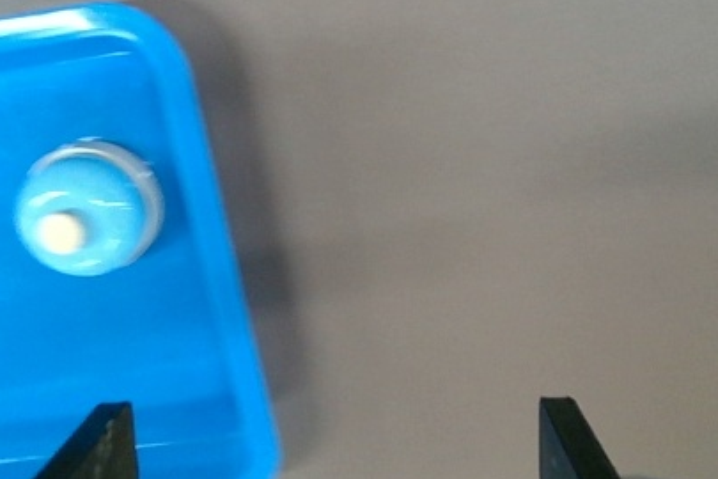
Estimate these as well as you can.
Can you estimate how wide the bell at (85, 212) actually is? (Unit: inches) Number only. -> 2.5
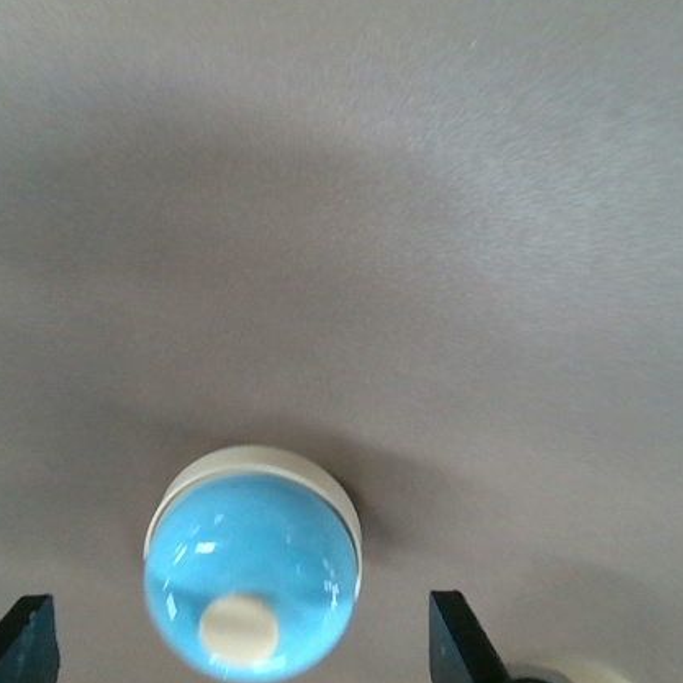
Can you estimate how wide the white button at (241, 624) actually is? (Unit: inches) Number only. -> 0.7
